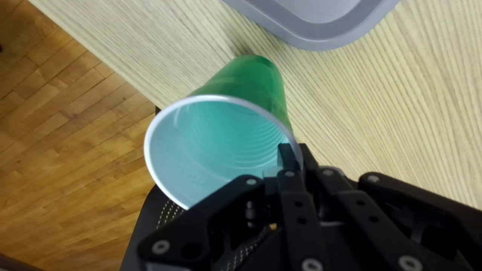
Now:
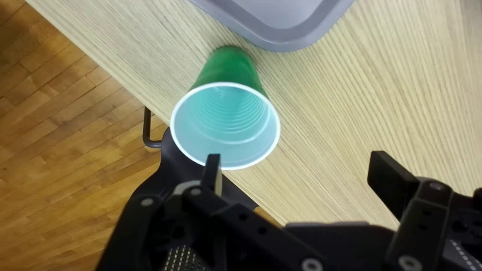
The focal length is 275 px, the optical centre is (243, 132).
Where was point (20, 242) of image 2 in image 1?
[38, 231]
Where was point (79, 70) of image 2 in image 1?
[87, 63]
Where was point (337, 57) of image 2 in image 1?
[381, 54]
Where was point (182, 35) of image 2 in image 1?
[204, 34]
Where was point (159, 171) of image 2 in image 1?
hidden
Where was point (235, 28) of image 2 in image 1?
[266, 25]
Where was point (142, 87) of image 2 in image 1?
[158, 91]
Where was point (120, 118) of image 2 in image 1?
[131, 110]
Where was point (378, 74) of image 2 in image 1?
[427, 72]
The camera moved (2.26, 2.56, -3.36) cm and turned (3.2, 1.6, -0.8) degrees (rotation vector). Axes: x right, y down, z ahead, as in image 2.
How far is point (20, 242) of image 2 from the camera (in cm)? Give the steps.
In image 1: (38, 231)
Lens distortion: small
Corrected for the turn = (38, 231) rotated by (-3.2, -1.6, 0.8) degrees = (19, 248)
Disparity in y = 248 - 242 = 6 px, too small to triangulate
Depth by eye: about 194.4 cm
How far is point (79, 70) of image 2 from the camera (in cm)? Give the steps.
In image 1: (87, 63)
Lens distortion: small
Corrected for the turn = (87, 63) rotated by (-3.2, -1.6, 0.8) degrees = (80, 76)
Disparity in y = 76 - 70 = 6 px, too small to triangulate
Depth by eye: about 112.2 cm
